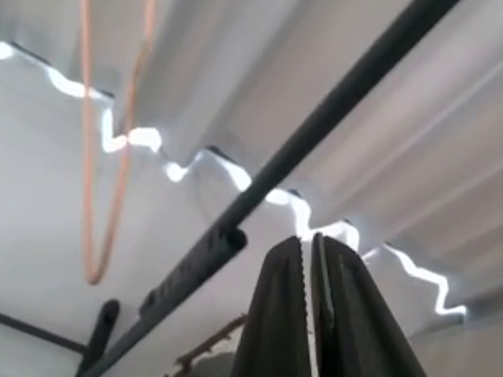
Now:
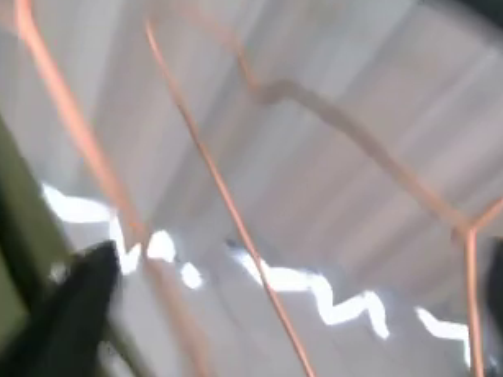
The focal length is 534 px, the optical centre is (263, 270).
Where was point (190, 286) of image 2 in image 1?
[172, 179]
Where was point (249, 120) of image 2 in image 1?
[232, 4]
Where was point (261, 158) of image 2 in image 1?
[240, 45]
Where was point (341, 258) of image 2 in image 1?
[319, 174]
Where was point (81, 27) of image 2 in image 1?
out of view
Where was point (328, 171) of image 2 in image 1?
[307, 72]
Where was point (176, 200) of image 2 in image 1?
[158, 88]
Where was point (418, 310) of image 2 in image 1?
[395, 250]
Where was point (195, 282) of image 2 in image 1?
[177, 177]
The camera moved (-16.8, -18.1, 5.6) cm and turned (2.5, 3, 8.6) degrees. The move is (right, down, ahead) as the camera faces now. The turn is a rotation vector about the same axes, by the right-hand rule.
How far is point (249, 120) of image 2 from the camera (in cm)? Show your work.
Match in image 1: (232, 4)
Lens distortion: small
With the camera's turn undone = (232, 4) rotated by (-2.5, -3, -8.6) degrees = (168, 40)
Disparity in x = 168 − 249 = -81 px
Pixels from centre = 168 − 263 = -95 px
Depth = (focal length × move right − pixels from centre × move ahead) ÷ disparity = (534 × (-16.8) − (-95) × 5.6) ÷ (-81) = (-8971.2 − (-532)) ÷ (-81) = -8439.2 ÷ (-81) = 104.2 cm
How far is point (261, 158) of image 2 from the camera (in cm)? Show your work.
Match in image 1: (240, 45)
Lens distortion: small
With the camera's turn undone = (240, 45) rotated by (-2.5, -3, -8.6) degrees = (181, 79)
Disparity in x = 181 − 261 = -80 px
Pixels from centre = 181 − 263 = -82 px
Depth = (focal length × move right − pixels from centre × move ahead) ÷ disparity = (534 × (-16.8) − (-82) × 5.6) ÷ (-80) = (-8971.2 − (-459.2)) ÷ (-80) = -8512 ÷ (-80) = 106.4 cm
